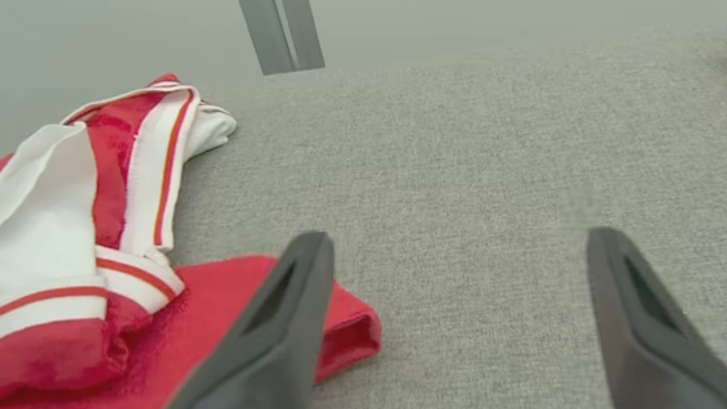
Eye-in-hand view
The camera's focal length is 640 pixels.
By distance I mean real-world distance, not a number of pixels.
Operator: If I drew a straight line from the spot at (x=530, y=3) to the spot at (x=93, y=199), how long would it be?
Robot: 559 mm
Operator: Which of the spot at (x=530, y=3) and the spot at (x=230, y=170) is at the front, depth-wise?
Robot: The spot at (x=230, y=170)
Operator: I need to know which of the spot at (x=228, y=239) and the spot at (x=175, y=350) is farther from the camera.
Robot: The spot at (x=228, y=239)
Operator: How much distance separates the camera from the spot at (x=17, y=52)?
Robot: 789 mm
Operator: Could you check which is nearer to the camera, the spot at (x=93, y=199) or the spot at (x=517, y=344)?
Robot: The spot at (x=517, y=344)
